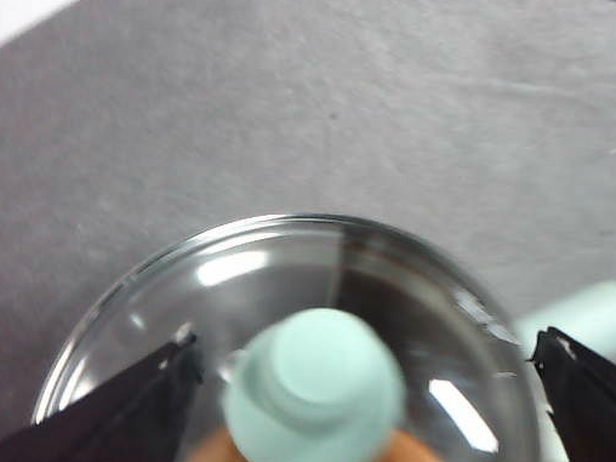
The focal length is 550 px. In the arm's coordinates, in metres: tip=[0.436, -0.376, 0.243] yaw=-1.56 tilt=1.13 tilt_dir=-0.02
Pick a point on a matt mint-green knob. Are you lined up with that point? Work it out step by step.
Matt mint-green knob: pixel (317, 395)
Going straight down, the gripper lands at: (368, 406)
Offset right in the image ≈ -0.013 m
Offset up in the image ≈ -0.002 m
Image right, in the arm's axes = (cos(yaw), sin(yaw)) = (cos(-1.56), sin(-1.56)) = (0.011, -1.000)
Image up, in the arm's axes = (-sin(yaw), cos(yaw)) = (1.000, 0.011)
Move = offset right × image right + offset up × image up = -0.013 × (0.011, -1.000) + (-0.002) × (1.000, 0.011) = (-0.002, 0.013) m
Goal = tip + move = (0.436, -0.376) + (-0.002, 0.013) = (0.434, -0.363) m
Length of the move = √((-0.002)² + 0.013²) = 0.013 m
Lined up (within 0.02 m)? 0.013 < 0.02, so yes
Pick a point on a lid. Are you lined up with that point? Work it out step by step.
Lid: pixel (292, 348)
Going straight down, the gripper lands at: (368, 406)
Offset right in the image ≈ -0.020 m
Offset up in the image ≈ 0.008 m
Image right, in the arm's axes = (cos(yaw), sin(yaw)) = (cos(-1.56), sin(-1.56)) = (0.011, -1.000)
Image up, in the arm's axes = (-sin(yaw), cos(yaw)) = (1.000, 0.011)
Move = offset right × image right + offset up × image up = -0.020 × (0.011, -1.000) + 0.008 × (1.000, 0.011) = (0.008, 0.020) m
Goal = tip + move = (0.436, -0.376) + (0.008, 0.020) = (0.444, -0.356) m
Length of the move = √(0.008² + 0.020²) = 0.022 m
Lined up (within 0.02 m)? 0.022 ≥ 0.02, so no
